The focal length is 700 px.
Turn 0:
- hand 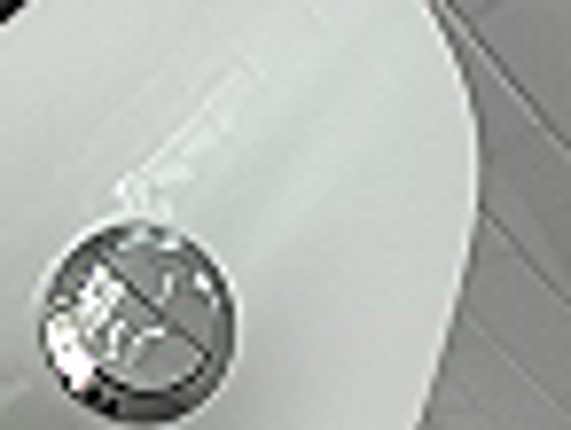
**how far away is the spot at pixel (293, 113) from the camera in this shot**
26.4 centimetres, roughly.

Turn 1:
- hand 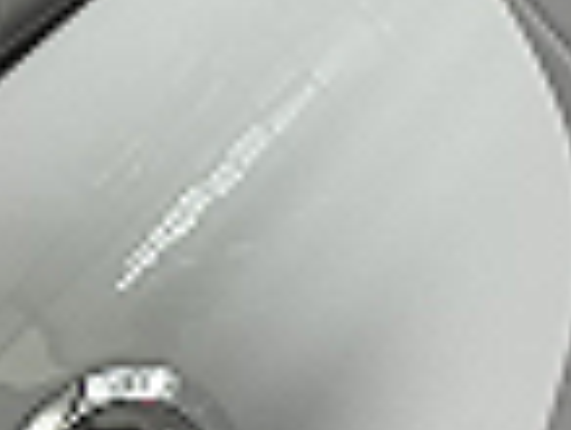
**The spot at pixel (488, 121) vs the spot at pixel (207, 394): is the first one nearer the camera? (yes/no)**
No.

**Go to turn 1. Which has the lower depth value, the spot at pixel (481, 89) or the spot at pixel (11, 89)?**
The spot at pixel (11, 89) is closer to the camera.

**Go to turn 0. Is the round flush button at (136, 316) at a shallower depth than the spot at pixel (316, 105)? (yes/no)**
Yes.

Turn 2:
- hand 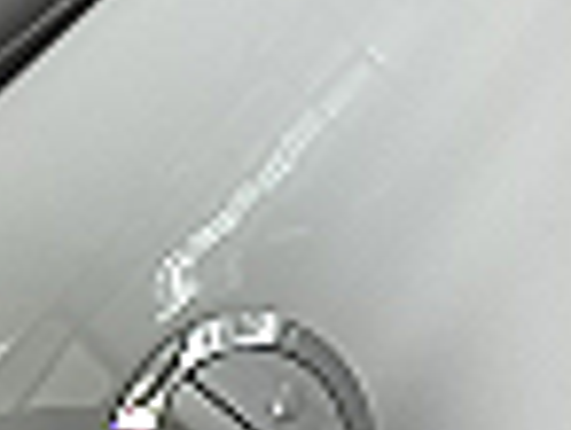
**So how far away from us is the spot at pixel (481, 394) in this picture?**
17.9 centimetres.

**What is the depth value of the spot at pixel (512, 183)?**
The spot at pixel (512, 183) sits about 20.4 centimetres away.

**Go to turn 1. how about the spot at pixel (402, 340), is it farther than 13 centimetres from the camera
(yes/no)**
Yes.

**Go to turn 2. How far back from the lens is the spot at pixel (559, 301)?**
The camera is 19.8 centimetres from the spot at pixel (559, 301).

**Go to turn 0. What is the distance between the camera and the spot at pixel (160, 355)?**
Looks like 21.0 centimetres.

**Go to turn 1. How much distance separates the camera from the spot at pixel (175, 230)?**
18.7 centimetres, roughly.

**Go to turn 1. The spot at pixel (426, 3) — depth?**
Roughly 25.4 centimetres from the viewpoint.

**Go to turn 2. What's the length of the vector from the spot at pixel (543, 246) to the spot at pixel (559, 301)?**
Around 1.6 centimetres, point to point.

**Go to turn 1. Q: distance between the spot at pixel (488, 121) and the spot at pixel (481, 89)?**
Close to 1.2 centimetres.

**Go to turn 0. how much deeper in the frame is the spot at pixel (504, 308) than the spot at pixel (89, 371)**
The spot at pixel (504, 308) sits 32.7 centimetres further back.

